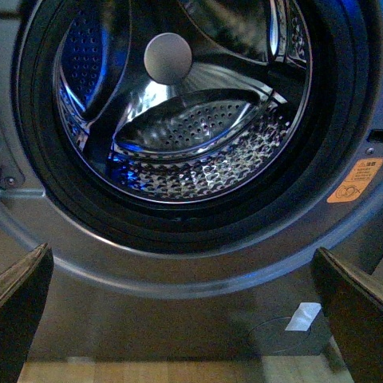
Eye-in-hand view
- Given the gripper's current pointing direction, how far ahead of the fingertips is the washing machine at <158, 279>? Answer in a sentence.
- In the pointing direction, the distance still to close between the jaws and the washing machine at <158, 279> is 10.3 in.
